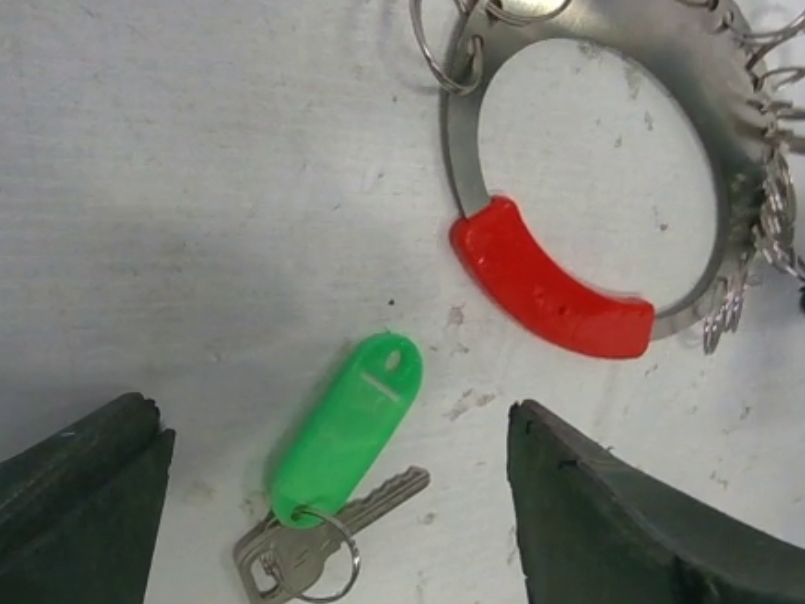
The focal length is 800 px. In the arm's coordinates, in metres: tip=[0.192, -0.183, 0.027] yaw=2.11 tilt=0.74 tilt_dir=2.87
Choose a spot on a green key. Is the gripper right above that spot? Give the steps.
Green key: at (345, 424)
Going straight down, the gripper lands at: (278, 369)
Gap right in the picture ≈ 0.013 m
Gap up in the picture ≈ -0.015 m
Picture right, in the arm's axes = (cos(yaw), sin(yaw)) = (cos(2.11), sin(2.11)) = (-0.513, 0.858)
Picture up, in the arm's axes = (-sin(yaw), cos(yaw)) = (-0.858, -0.513)
Move = gap right · picture right + gap up · picture up = 0.013 · (-0.513, 0.858) + (-0.015) · (-0.858, -0.513) = (0.006, 0.019) m
Target = tip + move = (0.192, -0.183) + (0.006, 0.019) = (0.198, -0.164) m
Length of the move = √(0.006² + 0.019²) = 0.01992 m
Lined up (within 0.02 m)? 0.01992 < 0.02, so yes
